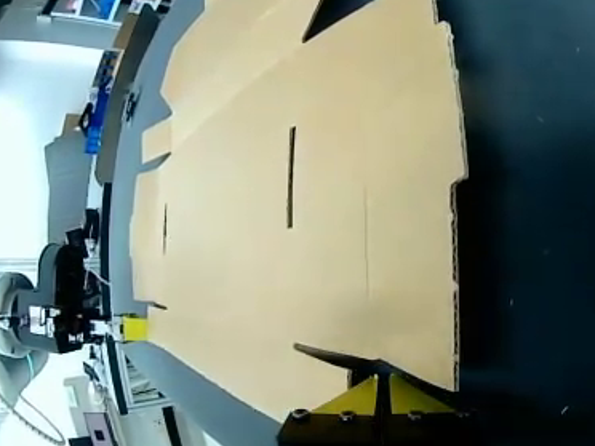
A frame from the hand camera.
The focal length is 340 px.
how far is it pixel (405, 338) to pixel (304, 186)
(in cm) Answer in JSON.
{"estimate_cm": 7.1}
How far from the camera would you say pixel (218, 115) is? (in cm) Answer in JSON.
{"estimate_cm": 22.2}
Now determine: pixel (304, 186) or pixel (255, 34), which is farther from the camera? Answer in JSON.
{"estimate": "pixel (255, 34)"}
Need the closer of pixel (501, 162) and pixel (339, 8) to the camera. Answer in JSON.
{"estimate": "pixel (501, 162)"}
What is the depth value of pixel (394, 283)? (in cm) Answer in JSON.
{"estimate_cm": 9.0}
